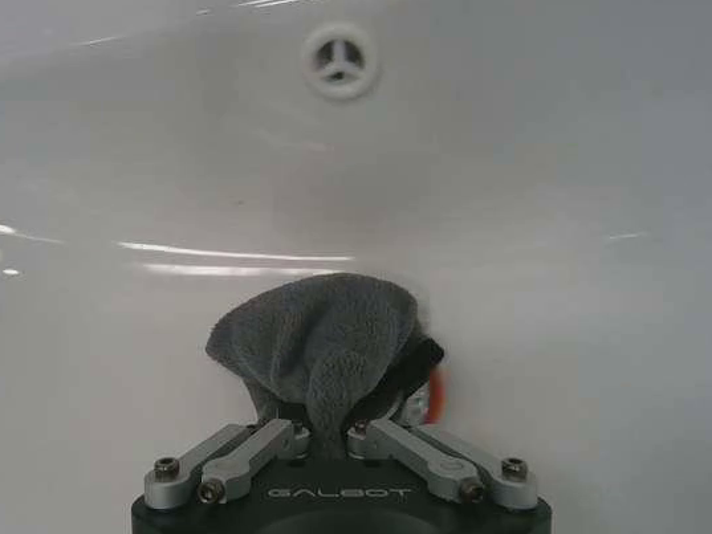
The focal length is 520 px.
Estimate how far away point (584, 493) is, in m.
0.21
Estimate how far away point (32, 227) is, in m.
0.28
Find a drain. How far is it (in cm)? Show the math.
Pixel: (338, 73)
Edges: (302, 61), (377, 61)
Span in pixels = 377 - 302 = 75 px
Physical span ≈ 3.0 cm
Distance = focal length × physical span / span in pixels = 520 × 3.0 / 75 = 20.8 cm
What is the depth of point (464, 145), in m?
0.21
